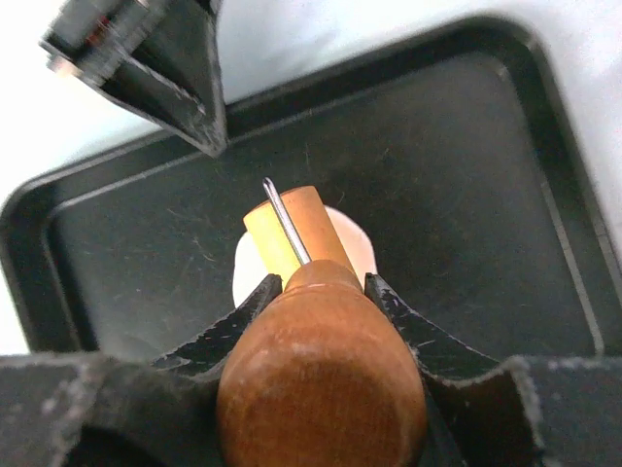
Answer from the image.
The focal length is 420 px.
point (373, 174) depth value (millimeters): 257
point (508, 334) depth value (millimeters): 249
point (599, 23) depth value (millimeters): 242
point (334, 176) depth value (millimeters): 259
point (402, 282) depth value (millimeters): 256
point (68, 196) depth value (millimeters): 274
